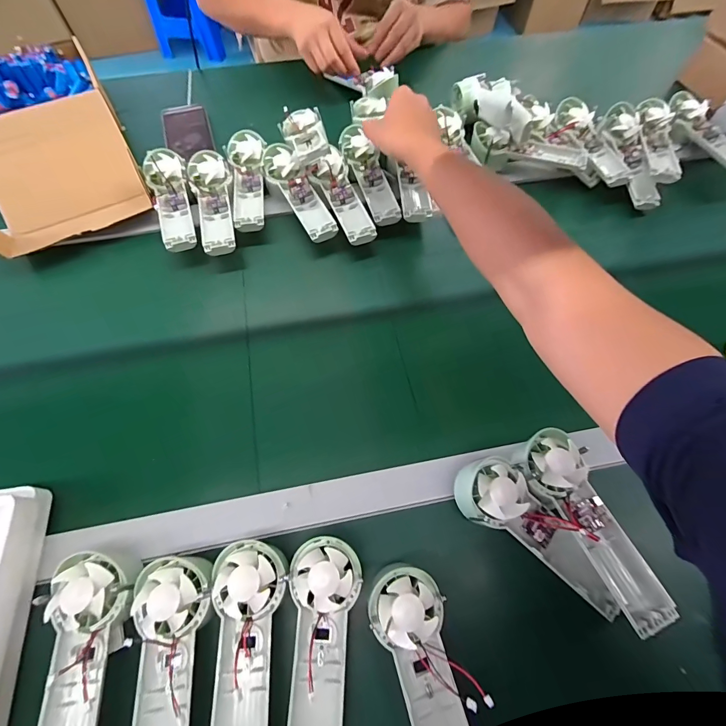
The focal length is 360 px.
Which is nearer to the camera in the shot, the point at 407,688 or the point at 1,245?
the point at 407,688

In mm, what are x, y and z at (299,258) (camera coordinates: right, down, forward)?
(-95, -155, 537)

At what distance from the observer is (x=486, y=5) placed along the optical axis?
1.873 m

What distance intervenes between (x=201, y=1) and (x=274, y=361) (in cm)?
71.0

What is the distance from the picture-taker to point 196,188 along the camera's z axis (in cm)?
52.7

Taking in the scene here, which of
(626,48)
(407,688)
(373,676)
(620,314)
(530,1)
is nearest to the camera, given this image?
(620,314)

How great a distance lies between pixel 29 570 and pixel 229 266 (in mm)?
392

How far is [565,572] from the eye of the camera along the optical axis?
0.355 m

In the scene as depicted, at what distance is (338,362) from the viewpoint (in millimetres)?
556

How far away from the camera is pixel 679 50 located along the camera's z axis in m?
1.295

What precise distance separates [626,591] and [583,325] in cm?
24.1

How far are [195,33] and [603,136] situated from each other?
211.9 centimetres

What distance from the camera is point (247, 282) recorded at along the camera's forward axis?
0.516m

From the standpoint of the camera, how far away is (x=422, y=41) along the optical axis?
0.703 meters

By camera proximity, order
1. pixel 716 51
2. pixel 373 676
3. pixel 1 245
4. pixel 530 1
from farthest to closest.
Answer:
1. pixel 530 1
2. pixel 716 51
3. pixel 1 245
4. pixel 373 676

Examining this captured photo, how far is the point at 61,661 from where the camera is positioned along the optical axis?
0.295 metres

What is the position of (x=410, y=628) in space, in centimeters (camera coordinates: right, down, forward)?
(3.8, 21.7, 29.6)

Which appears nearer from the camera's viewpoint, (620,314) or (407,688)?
(620,314)

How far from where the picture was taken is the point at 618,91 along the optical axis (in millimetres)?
1580

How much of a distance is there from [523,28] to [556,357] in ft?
8.533

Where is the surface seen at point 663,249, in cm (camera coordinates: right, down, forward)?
(58.2, -22.0, 70.3)

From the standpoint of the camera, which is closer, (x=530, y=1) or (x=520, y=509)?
(x=520, y=509)

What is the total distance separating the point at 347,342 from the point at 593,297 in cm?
34.5
